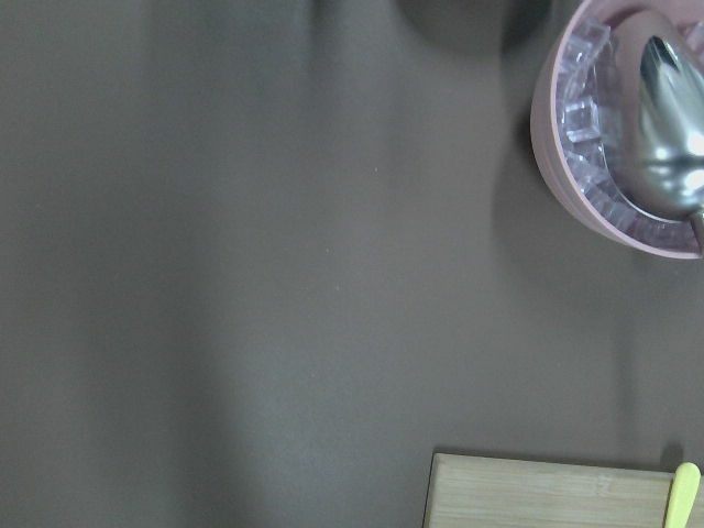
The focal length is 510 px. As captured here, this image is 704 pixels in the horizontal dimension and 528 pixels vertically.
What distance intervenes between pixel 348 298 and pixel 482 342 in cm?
11.7

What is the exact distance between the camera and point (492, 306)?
0.418 meters

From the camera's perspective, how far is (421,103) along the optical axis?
0.406 metres

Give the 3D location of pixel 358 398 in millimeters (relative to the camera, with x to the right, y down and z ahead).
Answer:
(4, 109, 406)

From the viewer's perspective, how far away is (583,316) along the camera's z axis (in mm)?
428

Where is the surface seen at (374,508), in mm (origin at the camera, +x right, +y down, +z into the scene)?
(17, 199, 409)

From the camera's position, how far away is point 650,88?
34.5 centimetres

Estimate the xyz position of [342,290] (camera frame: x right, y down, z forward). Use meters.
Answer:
(-0.008, 0.023, 0.402)

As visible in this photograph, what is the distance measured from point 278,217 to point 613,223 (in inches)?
9.52

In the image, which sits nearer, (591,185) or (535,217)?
(591,185)

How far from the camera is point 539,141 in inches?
14.19

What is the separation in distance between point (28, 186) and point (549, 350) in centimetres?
42.6

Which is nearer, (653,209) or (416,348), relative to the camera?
(653,209)

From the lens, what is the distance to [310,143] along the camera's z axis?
0.396 meters

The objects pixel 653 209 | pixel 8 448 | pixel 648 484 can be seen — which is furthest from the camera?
pixel 648 484

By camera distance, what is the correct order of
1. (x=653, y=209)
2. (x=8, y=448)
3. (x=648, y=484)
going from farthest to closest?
(x=648, y=484) > (x=8, y=448) > (x=653, y=209)

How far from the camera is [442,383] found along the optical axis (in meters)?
0.414

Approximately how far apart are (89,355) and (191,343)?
0.075 metres

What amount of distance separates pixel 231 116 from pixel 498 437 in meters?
0.335

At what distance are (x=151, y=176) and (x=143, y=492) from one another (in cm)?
24.0

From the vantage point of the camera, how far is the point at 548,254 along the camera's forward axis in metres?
0.423

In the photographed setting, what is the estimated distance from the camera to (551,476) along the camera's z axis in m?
0.421
